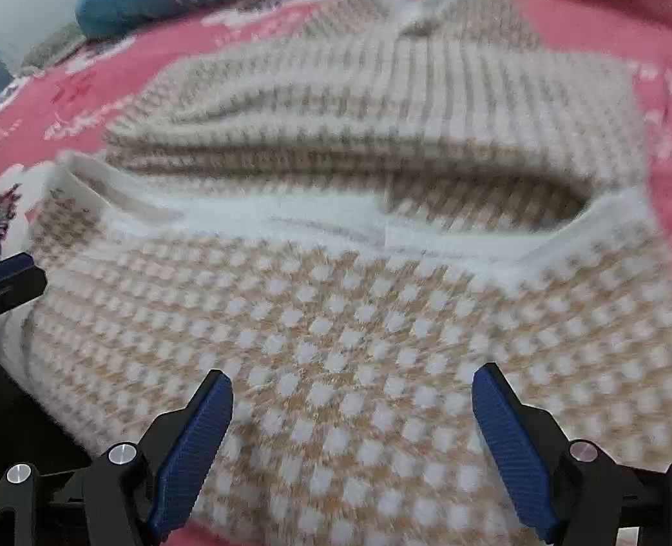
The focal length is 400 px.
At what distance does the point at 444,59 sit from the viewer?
0.244m

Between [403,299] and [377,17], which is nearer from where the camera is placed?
[403,299]

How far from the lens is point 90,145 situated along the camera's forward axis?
0.372m

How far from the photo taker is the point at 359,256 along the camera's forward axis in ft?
0.577

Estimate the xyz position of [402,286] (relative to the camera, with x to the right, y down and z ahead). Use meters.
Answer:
(0.028, 0.006, 0.164)

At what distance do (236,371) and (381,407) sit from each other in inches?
2.30

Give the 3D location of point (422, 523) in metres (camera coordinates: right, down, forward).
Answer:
(0.026, 0.077, 0.102)

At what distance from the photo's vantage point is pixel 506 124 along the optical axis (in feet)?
0.649

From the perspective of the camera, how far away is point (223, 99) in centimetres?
28.1

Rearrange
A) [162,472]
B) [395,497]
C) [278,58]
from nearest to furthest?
[162,472], [395,497], [278,58]

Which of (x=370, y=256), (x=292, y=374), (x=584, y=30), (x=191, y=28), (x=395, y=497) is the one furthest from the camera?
(x=191, y=28)

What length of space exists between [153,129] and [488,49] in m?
0.272

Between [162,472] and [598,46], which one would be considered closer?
[162,472]

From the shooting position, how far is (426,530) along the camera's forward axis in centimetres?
10.1

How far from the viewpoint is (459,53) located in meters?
0.249

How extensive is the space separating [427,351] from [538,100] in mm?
176

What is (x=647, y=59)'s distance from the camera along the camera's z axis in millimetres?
288

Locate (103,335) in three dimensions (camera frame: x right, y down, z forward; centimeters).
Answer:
(-11.7, 3.1, 17.3)

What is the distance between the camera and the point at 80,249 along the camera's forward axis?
9.45 inches

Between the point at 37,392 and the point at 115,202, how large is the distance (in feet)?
0.476

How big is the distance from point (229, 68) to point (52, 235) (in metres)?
0.207

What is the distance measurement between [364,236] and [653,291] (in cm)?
13.2
